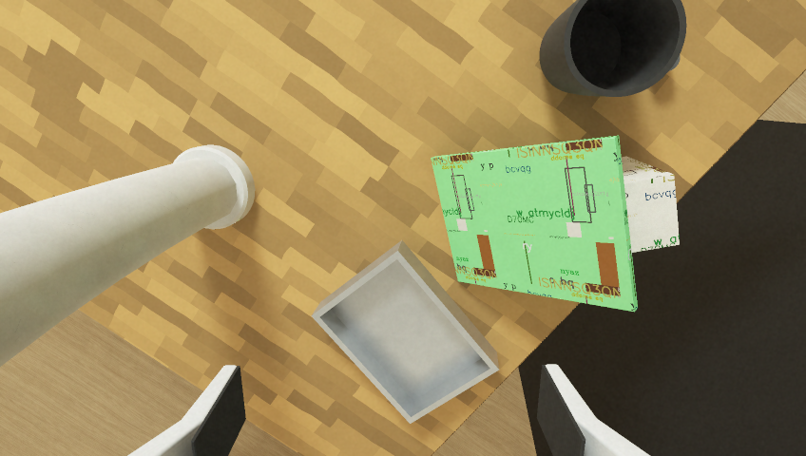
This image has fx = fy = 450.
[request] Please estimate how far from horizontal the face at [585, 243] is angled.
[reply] 40 deg
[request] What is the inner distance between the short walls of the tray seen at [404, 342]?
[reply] 16 centimeters
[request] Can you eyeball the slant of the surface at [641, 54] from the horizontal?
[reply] 89 deg
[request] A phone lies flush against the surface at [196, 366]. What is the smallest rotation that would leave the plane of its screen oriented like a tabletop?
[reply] 0 deg
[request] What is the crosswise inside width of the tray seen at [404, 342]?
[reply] 11 centimeters
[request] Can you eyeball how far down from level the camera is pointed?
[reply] 72 deg
